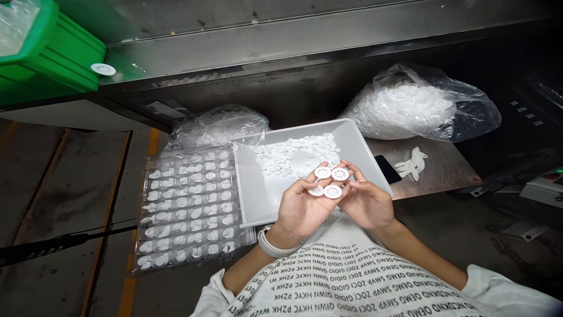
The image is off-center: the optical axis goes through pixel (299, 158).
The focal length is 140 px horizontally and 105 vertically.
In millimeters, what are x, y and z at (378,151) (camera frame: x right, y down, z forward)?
(335, -38, 601)

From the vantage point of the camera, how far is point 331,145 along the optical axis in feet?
1.955

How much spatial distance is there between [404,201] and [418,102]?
121.1cm

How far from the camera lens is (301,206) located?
19.4 centimetres

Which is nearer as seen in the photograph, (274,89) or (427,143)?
(274,89)

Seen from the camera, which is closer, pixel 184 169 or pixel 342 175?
pixel 342 175

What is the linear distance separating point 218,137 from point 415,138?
0.805 meters

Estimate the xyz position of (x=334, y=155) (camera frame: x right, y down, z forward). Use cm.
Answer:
(14.4, -1.2, 58.4)

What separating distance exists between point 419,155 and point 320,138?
0.403 metres

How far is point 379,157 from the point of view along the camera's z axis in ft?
1.779

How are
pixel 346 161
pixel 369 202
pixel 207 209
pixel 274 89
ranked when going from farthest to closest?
pixel 274 89 → pixel 207 209 → pixel 346 161 → pixel 369 202

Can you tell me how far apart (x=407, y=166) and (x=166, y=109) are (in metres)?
0.939

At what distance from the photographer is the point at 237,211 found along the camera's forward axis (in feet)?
1.463

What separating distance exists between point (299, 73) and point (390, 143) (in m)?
0.501

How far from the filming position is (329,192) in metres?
0.220

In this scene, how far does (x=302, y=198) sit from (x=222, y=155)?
0.436m

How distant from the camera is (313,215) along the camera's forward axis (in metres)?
0.201

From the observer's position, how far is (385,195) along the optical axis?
0.196 metres

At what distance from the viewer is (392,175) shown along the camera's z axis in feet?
1.727

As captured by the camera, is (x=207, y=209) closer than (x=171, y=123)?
Yes

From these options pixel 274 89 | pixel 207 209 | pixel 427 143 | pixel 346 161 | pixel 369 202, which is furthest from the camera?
pixel 427 143

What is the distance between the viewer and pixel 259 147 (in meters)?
0.603

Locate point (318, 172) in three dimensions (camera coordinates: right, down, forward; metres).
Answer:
(0.032, 0.034, 0.242)
